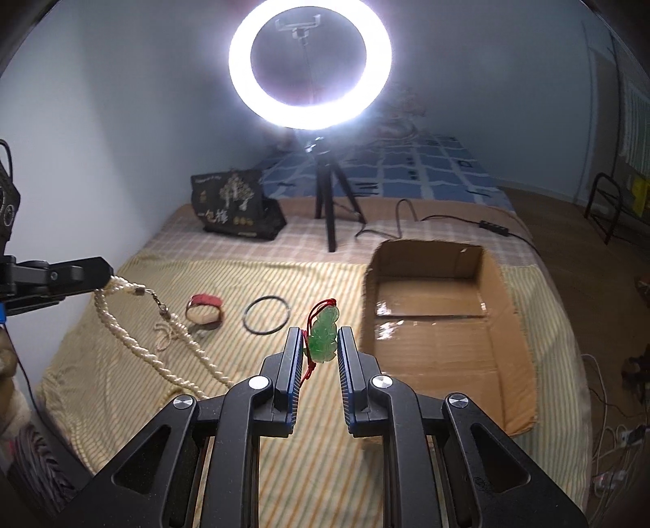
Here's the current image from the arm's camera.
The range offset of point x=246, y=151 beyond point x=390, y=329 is 72.8 centimeters.
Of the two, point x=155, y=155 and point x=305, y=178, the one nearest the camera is point x=155, y=155.
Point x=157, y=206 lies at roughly 63.1 centimeters from the camera.
